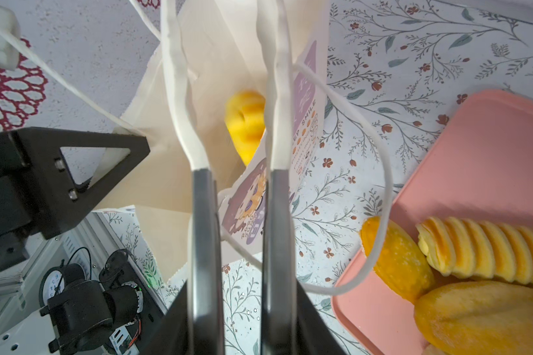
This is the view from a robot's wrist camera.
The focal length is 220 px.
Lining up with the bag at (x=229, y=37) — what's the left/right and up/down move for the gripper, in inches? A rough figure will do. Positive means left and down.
[0, -4]
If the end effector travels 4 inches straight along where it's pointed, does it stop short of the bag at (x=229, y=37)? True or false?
True.
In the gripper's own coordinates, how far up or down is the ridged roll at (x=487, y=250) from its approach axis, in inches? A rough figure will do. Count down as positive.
4
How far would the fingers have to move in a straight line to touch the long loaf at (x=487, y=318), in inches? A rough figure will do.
11
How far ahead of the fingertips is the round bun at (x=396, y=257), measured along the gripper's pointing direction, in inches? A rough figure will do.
5
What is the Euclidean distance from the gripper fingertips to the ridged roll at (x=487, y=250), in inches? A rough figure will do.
12
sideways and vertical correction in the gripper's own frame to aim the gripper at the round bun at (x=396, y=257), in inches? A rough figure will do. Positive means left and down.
[-7, 5]
